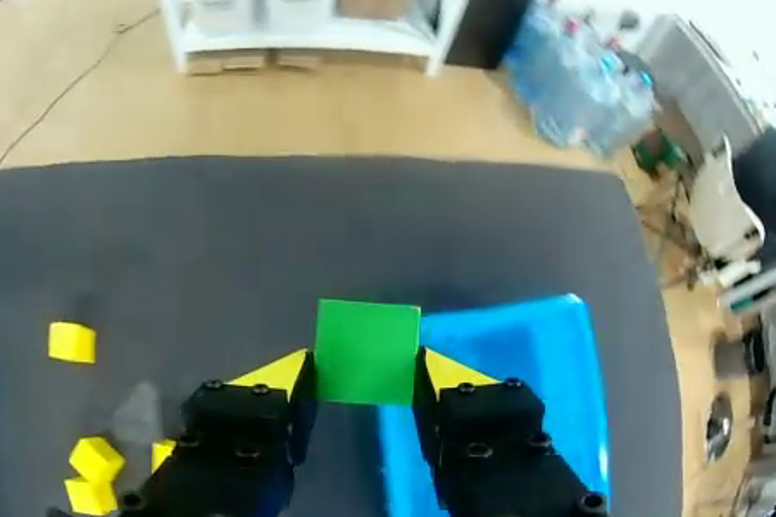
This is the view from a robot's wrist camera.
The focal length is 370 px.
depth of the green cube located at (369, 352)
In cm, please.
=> 12.0 centimetres.
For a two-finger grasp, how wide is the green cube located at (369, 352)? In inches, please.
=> 1.4 inches.
